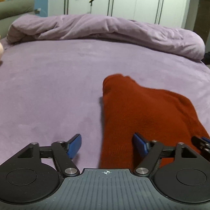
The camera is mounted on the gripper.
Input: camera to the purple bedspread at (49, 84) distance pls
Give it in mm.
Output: 316 mm
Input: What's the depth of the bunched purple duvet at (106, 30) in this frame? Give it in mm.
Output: 670 mm
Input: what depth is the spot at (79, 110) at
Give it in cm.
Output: 25.2 cm
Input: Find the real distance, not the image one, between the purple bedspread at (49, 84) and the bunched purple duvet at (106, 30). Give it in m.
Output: 0.568 m
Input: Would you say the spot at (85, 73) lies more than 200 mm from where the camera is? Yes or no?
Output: yes
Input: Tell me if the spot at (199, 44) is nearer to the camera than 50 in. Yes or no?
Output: yes
